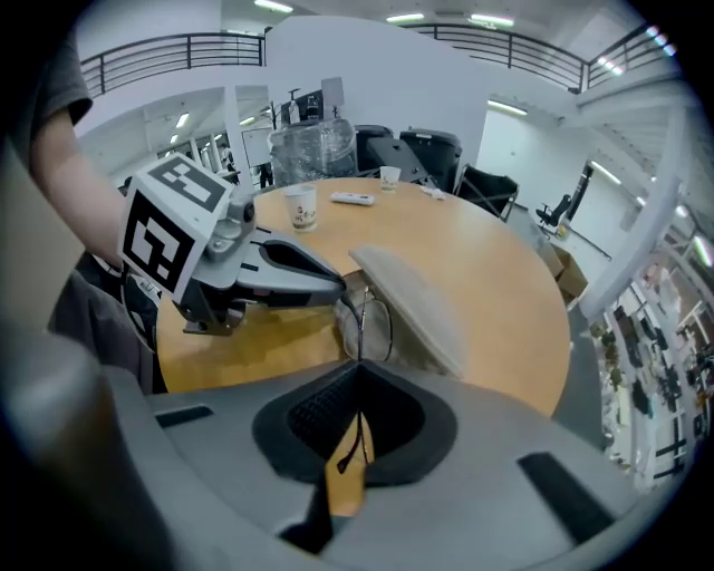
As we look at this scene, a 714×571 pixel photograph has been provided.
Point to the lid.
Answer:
[415,305]

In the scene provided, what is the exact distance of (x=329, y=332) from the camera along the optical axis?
19.9cm

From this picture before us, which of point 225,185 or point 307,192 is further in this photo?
point 307,192

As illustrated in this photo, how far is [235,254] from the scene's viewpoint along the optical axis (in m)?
0.115

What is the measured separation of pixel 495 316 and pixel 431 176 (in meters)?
1.099

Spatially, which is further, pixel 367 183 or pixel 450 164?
pixel 450 164

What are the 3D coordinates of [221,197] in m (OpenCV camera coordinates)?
(-0.106, -0.063, 0.101)

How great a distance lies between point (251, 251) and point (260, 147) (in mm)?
4880

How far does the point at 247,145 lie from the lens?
2828 millimetres

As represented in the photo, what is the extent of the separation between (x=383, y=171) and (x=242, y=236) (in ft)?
1.836

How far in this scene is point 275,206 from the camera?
1.556 ft

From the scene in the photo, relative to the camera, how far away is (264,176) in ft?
11.070

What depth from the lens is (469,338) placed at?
18.8 centimetres

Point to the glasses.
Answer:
[374,325]

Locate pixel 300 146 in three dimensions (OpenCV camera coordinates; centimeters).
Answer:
(-42.7, -97.3, 101.1)

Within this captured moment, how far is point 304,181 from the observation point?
1.212 m

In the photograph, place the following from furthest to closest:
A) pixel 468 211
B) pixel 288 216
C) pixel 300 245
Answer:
1. pixel 468 211
2. pixel 288 216
3. pixel 300 245

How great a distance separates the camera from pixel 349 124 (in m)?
1.042

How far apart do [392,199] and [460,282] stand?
0.389 meters
